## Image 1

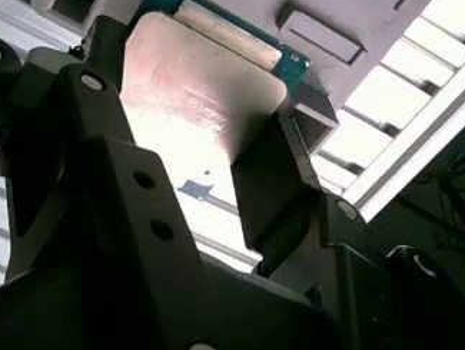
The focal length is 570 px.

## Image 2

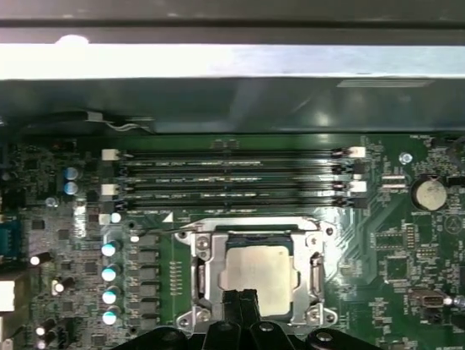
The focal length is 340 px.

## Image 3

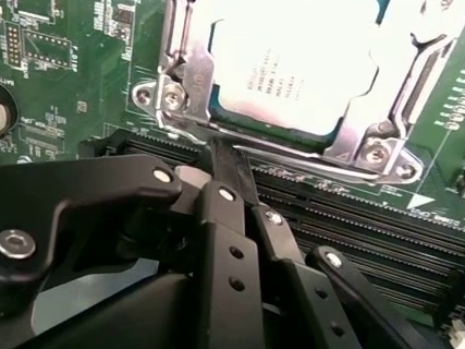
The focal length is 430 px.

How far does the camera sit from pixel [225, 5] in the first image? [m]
around 0.354 m
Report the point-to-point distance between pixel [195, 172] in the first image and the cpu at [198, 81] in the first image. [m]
around 0.030 m
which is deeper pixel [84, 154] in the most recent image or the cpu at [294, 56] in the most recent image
pixel [84, 154] in the most recent image
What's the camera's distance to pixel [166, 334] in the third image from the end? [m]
around 0.066 m
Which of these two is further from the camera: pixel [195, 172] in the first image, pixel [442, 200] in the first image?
pixel [442, 200] in the first image
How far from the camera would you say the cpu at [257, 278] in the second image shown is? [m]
around 0.208 m
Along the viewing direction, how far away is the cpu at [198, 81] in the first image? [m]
around 0.144 m
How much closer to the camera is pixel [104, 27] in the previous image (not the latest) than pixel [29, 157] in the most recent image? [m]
0.120 m
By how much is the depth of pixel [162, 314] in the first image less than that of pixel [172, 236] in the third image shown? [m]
0.046 m
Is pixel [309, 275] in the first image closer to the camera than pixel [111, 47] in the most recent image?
yes
